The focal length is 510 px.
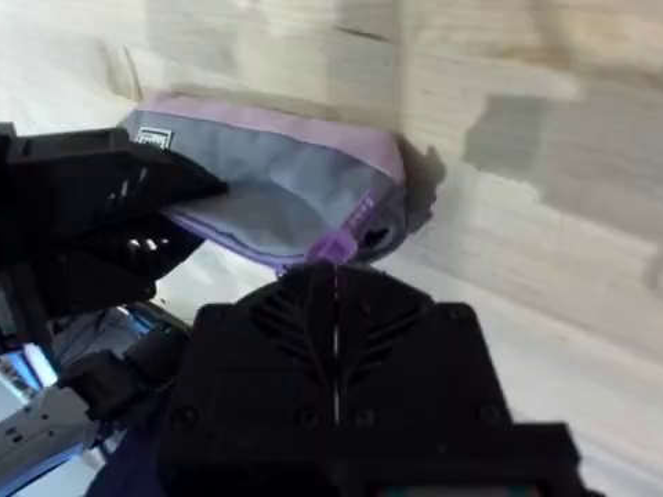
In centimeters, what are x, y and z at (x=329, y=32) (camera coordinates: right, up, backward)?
(-0.1, 11.7, -27.0)

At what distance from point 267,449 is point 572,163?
196mm

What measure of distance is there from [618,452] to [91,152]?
13.42 inches

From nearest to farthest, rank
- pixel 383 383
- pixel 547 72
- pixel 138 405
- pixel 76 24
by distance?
1. pixel 383 383
2. pixel 547 72
3. pixel 76 24
4. pixel 138 405

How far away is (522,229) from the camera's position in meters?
0.265

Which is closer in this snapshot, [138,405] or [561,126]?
[561,126]

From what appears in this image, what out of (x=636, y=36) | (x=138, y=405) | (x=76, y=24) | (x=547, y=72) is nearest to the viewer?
(x=636, y=36)

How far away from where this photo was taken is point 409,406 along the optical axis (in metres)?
0.115

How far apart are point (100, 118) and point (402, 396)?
0.446m

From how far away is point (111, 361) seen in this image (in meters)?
0.563

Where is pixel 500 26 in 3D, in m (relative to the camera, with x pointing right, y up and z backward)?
(0.073, 0.096, -0.218)

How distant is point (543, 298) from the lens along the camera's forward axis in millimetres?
281

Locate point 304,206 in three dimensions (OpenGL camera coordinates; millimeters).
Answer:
(-14, 22, -262)

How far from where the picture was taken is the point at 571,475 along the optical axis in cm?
9.5

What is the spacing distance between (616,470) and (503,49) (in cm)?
26.8

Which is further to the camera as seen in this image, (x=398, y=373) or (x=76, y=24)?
(x=76, y=24)

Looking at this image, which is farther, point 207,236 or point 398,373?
point 207,236

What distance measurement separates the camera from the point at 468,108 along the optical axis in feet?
0.809

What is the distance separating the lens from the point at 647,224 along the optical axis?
22.6 centimetres

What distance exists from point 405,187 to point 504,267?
7.3 cm

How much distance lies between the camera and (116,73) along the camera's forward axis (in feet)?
1.352

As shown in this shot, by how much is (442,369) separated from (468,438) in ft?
0.084

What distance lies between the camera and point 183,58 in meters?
0.353
